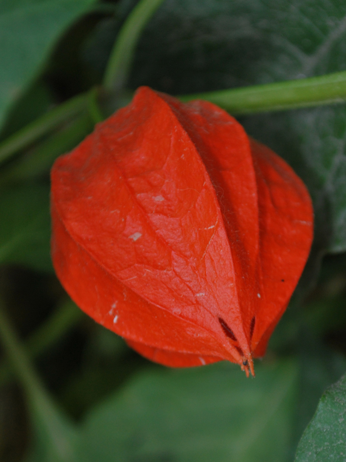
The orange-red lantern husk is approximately 2.0 inches in width.
